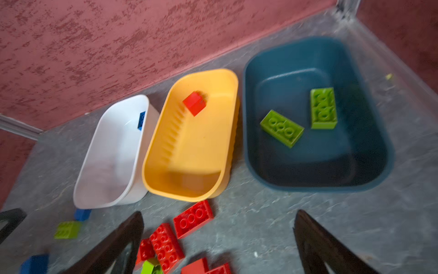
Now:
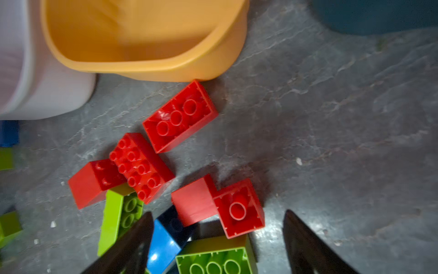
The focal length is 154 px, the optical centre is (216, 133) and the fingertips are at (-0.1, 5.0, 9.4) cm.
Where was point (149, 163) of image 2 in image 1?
[172, 245]
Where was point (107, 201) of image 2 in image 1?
[142, 269]
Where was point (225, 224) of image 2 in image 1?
out of view
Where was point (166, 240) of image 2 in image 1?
out of view
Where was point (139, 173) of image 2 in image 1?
[165, 251]
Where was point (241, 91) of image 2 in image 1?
[227, 205]
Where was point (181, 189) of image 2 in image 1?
[187, 266]
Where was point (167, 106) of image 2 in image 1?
[187, 211]
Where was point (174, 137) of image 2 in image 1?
[188, 229]
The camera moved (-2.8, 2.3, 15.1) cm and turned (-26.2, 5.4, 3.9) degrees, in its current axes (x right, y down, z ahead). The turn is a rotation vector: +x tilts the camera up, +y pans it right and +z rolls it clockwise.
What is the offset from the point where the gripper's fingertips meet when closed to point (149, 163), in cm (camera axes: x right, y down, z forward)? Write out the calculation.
Same point in image 1: (172, 245)
Lens distortion: small, but non-square pixels can throw off triangulation
Depth ≈ 14.8 cm
Right of the camera ≈ -6.4 cm
Down from the camera ≈ 2.7 cm
Offset = (right, down, depth) - fingertips = (-6.4, 2.7, 14.8) - (-0.1, 5.0, 9.4) = (-6.3, -2.3, 5.4) cm
If I closed now, would that point be between the fingertips? no
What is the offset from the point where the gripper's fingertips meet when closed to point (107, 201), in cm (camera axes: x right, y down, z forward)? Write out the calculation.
Same point in image 1: (142, 269)
Lens distortion: small, but non-square pixels can throw off triangulation
Depth ≈ 14.7 cm
Right of the camera ≈ -10.4 cm
Down from the camera ≈ 6.2 cm
Offset = (right, down, depth) - fingertips = (-10.4, 6.2, 14.7) - (-0.1, 5.0, 9.4) = (-10.3, 1.2, 5.3) cm
If I closed now, would that point be between the fingertips? no
